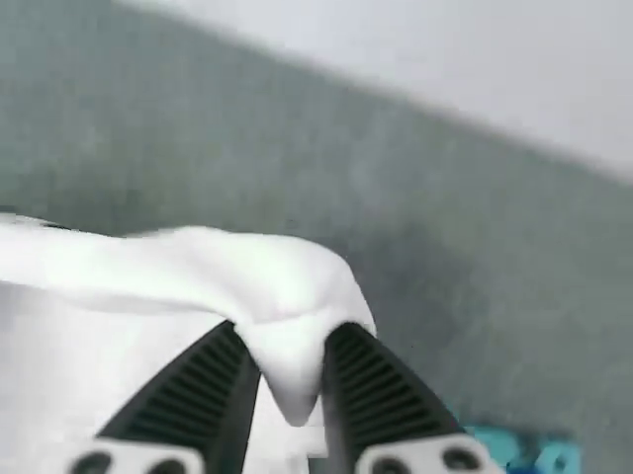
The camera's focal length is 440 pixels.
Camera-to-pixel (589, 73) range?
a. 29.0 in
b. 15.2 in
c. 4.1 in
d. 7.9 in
b.
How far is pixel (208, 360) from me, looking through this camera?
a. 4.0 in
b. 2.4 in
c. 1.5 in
a.
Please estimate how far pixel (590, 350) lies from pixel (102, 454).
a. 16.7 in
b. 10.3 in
a.
